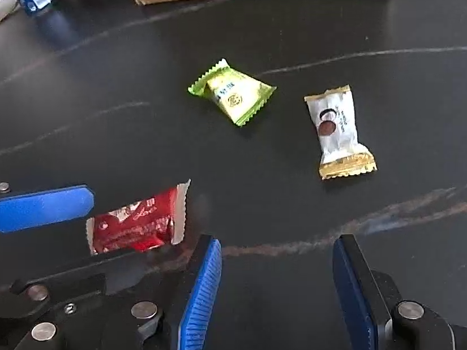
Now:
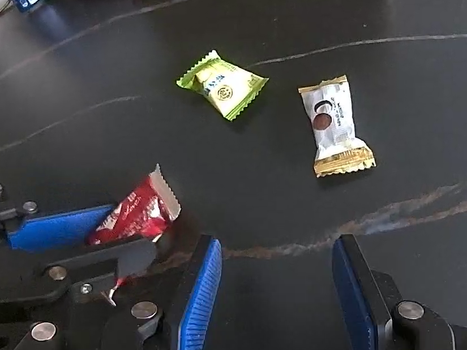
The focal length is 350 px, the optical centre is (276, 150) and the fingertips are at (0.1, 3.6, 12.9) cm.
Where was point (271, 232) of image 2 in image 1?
[277, 231]
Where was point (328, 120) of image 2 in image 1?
[332, 126]
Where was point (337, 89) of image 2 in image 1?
[340, 98]
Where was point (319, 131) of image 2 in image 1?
[324, 137]
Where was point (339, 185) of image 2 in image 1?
[342, 187]
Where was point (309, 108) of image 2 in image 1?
[314, 116]
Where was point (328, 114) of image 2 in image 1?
[332, 121]
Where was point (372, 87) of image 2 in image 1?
[373, 96]
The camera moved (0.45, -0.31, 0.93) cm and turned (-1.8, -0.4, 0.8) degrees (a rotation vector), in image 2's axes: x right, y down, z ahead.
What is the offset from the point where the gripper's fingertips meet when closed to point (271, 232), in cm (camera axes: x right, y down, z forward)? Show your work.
In image 1: (277, 231)
Lens distortion: too large to triangulate
Depth ≈ 14.7 cm
Right of the camera = (x - centre x) × depth / focal length = (271 - 276) × 14.7 / 350 = -0.2 cm
Down from the camera = (y - centre y) × depth / focal length = (232 - 150) × 14.7 / 350 = 3.4 cm
Offset = (right, down, depth) - fingertips = (-0.2, 3.4, 14.7) - (0.1, 3.6, 12.9) = (-0.3, -0.2, 1.8) cm
Would the fingertips close on that exact spot? no
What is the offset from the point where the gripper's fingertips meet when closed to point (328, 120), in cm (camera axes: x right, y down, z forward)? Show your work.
In image 1: (332, 126)
Lens distortion: small
With the camera's turn undone = (332, 126) rotated by (1.8, 0.4, -0.8) degrees = (334, 114)
Disparity in x = 334 - 328 = 6 px, too small to triangulate
Depth ≈ 15.8 cm
Right of the camera = (x - centre x) × depth / focal length = (328 - 276) × 15.8 / 350 = 2.3 cm
Down from the camera = (y - centre y) × depth / focal length = (120 - 150) × 15.8 / 350 = -1.4 cm
Offset = (right, down, depth) - fingertips = (2.3, -1.4, 15.8) - (0.1, 3.6, 12.9) = (2.2, -5.0, 2.9) cm
Would the fingertips close on that exact spot? no
